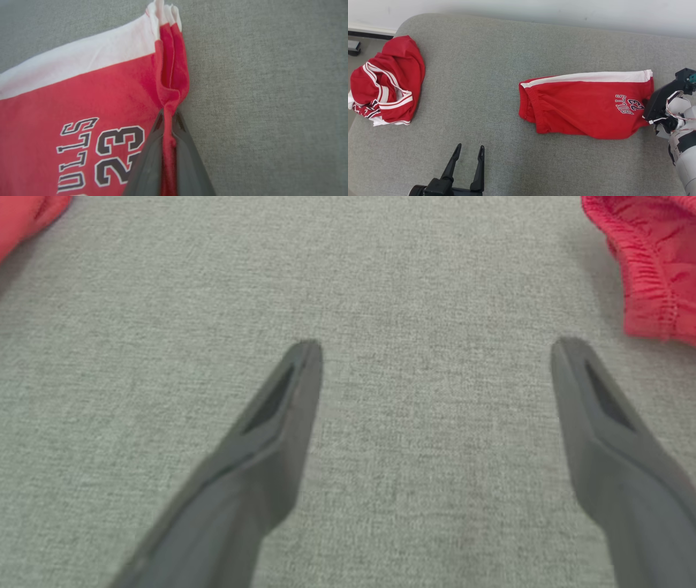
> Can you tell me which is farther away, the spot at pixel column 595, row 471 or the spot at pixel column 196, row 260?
The spot at pixel column 196, row 260
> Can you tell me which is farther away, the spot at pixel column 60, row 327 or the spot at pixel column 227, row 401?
The spot at pixel column 60, row 327
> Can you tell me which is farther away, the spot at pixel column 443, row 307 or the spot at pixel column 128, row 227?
The spot at pixel column 128, row 227
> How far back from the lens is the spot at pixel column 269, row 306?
24.4 centimetres
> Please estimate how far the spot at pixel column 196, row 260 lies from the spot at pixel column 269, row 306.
5.2 centimetres
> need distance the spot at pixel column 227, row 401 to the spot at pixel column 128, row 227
13.8 centimetres
